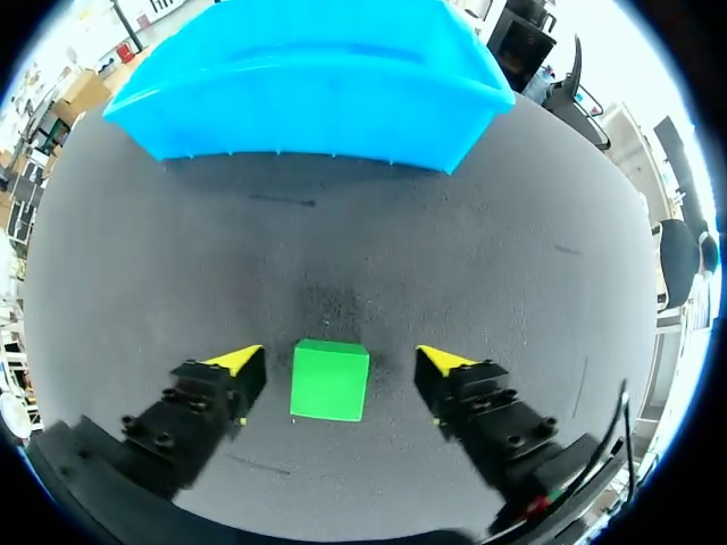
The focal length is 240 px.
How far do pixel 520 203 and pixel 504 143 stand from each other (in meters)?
0.052

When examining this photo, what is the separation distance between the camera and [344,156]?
0.422 feet

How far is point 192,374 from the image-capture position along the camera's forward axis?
0.065m

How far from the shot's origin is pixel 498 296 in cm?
11.6

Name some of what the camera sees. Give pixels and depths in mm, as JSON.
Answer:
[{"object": "green cube", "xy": [328, 380], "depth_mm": 81}]

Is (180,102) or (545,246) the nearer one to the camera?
(180,102)

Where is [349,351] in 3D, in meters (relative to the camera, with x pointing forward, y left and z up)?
(0.090, 0.000, -0.034)

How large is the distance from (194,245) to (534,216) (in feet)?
0.710

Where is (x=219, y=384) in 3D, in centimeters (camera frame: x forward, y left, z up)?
(6.4, 4.3, -3.9)

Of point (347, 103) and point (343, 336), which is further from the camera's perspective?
point (343, 336)

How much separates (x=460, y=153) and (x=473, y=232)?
45 millimetres

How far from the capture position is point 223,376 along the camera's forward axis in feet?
0.223

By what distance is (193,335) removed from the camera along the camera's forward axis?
0.351 ft

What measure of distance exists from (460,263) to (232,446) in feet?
0.544

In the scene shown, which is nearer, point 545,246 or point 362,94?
point 362,94

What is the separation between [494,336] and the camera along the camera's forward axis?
112mm

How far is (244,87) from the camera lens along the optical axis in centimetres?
7.6

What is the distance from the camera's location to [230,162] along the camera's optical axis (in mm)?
126
